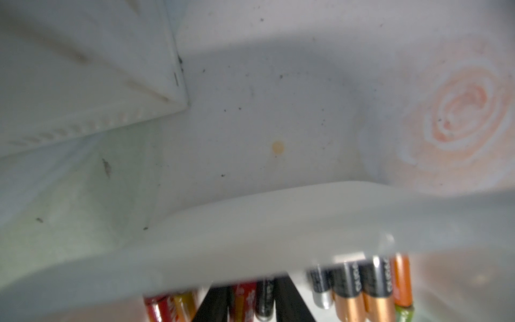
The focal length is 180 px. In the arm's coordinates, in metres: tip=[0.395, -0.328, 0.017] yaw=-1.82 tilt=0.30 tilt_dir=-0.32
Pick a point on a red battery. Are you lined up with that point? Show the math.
Red battery: at (244, 290)
Going straight down, the gripper lands at: (252, 272)
Offset right in the picture ≈ -0.004 m
Offset up in the picture ≈ 0.003 m
Picture right, in the arm's axes = (cos(yaw), sin(yaw)) = (cos(-1.82), sin(-1.82)) = (-0.247, -0.969)
Picture up, in the arm's axes = (-sin(yaw), cos(yaw)) = (0.969, -0.247)
Move = offset right × picture right + offset up × picture up = -0.004 × (-0.247, -0.969) + 0.003 × (0.969, -0.247) = (0.004, 0.003) m
Target = tip + move = (0.395, -0.328) + (0.004, 0.003) = (0.399, -0.325) m
Distance to move = √(0.004² + 0.003²) = 0.005 m
Lined up (within 0.02 m)? 0.005 < 0.02, so yes
